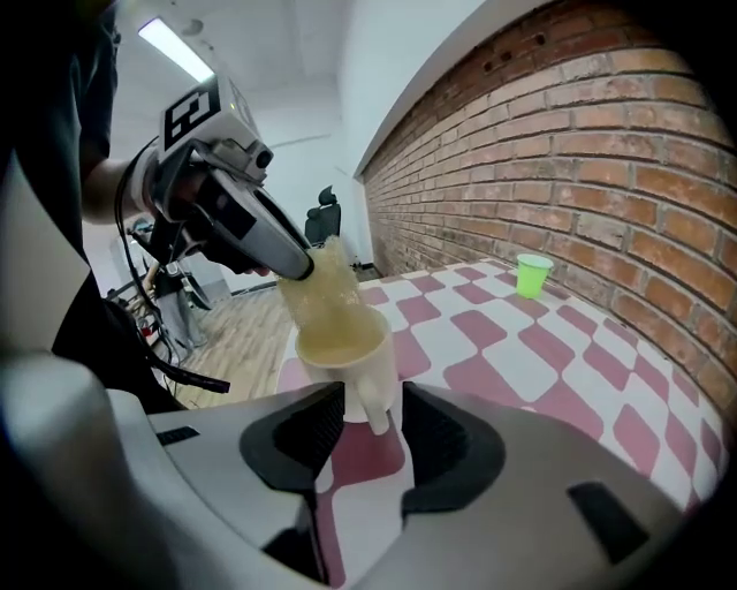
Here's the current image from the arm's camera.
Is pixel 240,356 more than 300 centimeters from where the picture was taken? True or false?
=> False.
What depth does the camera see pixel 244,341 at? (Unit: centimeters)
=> About 148.8 centimeters.
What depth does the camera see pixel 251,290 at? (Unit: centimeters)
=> About 274.7 centimeters.
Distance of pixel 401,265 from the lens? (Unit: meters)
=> About 1.523 meters.
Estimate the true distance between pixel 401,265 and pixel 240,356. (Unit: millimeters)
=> About 1649 millimeters.
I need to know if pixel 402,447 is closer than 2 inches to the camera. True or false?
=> False.
